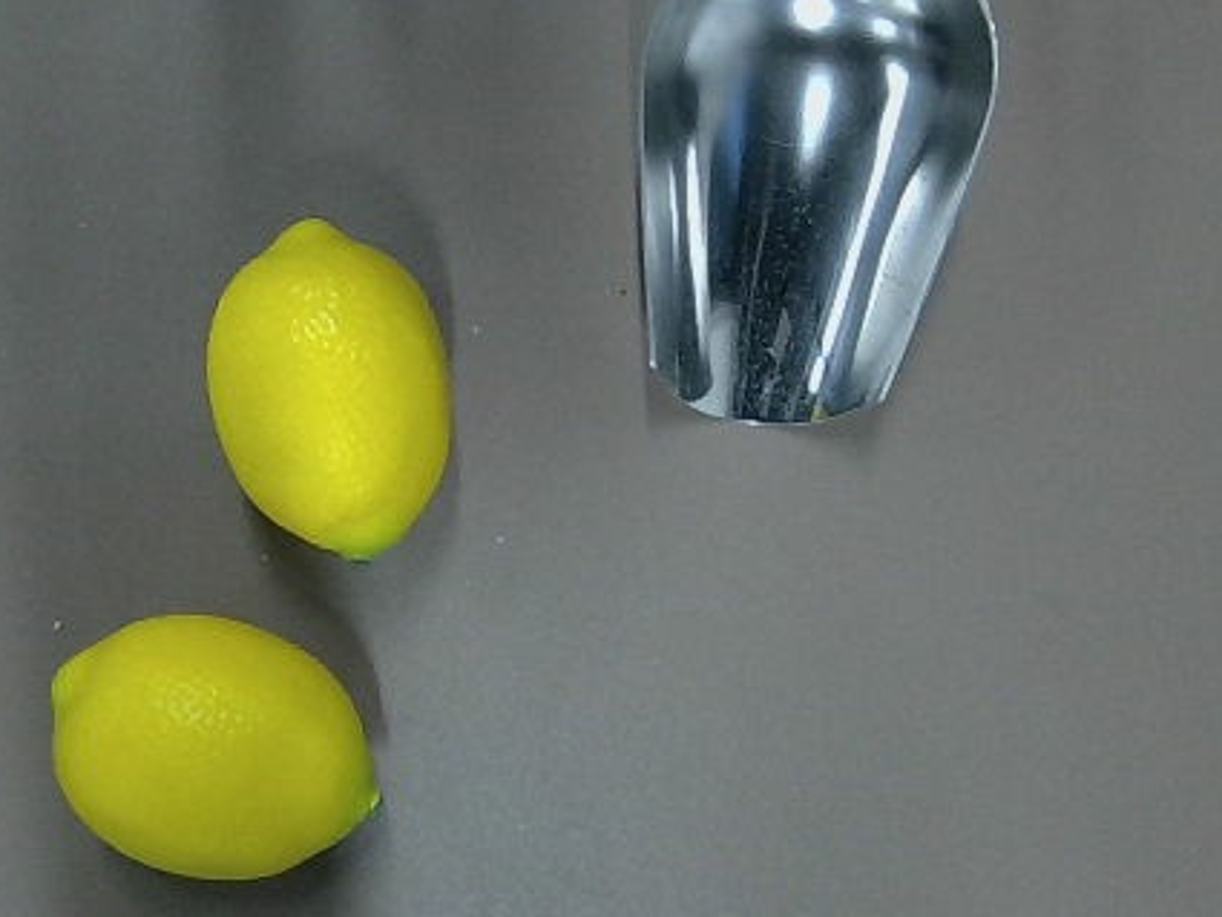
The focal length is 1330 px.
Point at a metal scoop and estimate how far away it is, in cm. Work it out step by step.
Location: (823, 56)
Edges: (645, 60), (993, 60)
Size in pixels = 993 - 645 = 348 px
Actual size: about 9.5 cm
Distance = focal length * actual size / size in pixels = 1330 * 9.5 / 348 = 36.3 cm
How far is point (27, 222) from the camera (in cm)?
39.6
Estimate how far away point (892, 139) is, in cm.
36.9
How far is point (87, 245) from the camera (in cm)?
39.7
